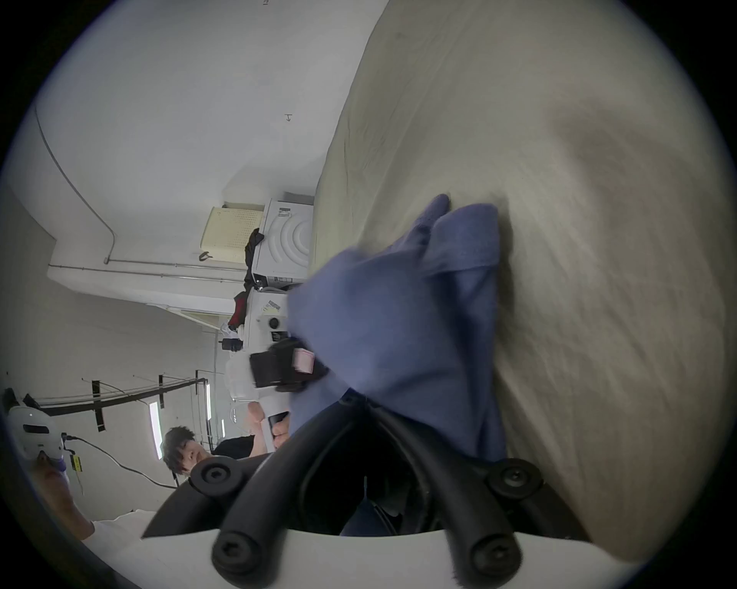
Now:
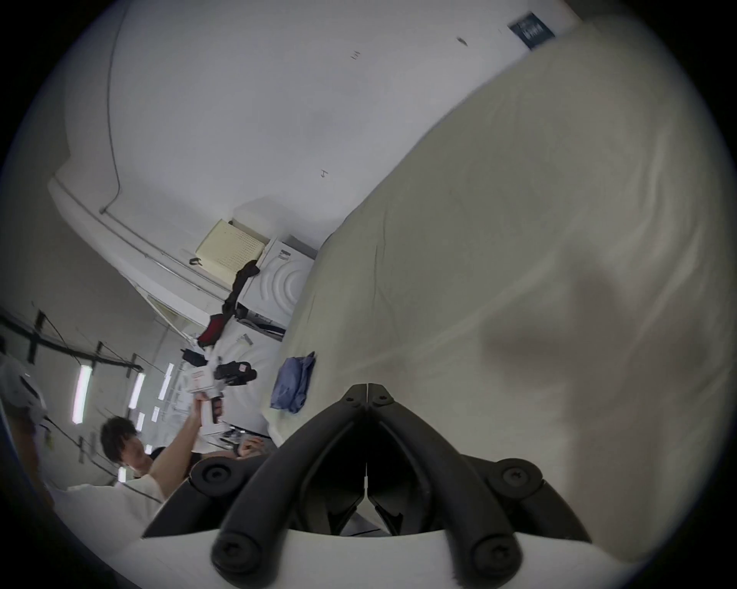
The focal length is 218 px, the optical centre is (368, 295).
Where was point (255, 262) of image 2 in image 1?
[257, 230]
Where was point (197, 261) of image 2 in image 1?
[206, 255]
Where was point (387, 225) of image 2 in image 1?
[349, 118]
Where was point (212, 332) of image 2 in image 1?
[239, 312]
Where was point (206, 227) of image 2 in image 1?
[206, 222]
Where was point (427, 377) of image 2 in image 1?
[397, 210]
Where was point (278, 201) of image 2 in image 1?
[258, 165]
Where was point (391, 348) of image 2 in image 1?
[361, 215]
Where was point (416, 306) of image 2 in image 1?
[374, 148]
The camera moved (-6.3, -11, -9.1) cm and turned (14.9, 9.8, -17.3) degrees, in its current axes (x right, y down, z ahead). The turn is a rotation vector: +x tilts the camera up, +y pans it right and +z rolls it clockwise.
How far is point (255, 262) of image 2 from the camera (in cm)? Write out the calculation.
Same point in image 1: (257, 230)
Lens distortion: too large to triangulate
Depth by eye ≈ 130.2 cm
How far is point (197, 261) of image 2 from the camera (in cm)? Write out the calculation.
Same point in image 1: (206, 255)
Lens distortion: too large to triangulate
Depth by eye ≈ 131.8 cm
